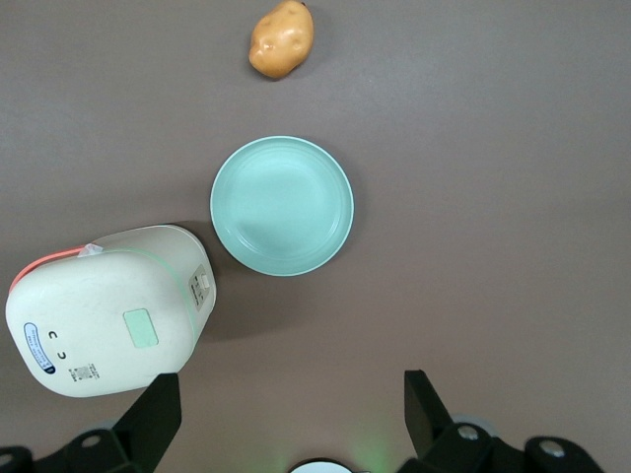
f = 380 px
[request] Going straight to the potato from the button at pixel (141, 329), does the wrist move toward the image's left or right side? Format: JSON
[reply] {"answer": "right"}
[request] In image coordinates where x increases rightward, what sign, negative or positive, does the horizontal displacement from the button at pixel (141, 329) to the potato have? Format: JSON
[reply] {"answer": "positive"}
[request] If someone viewed this photo upside down, would the potato look higher than the button at pixel (141, 329) to them? Format: JSON
[reply] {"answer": "no"}
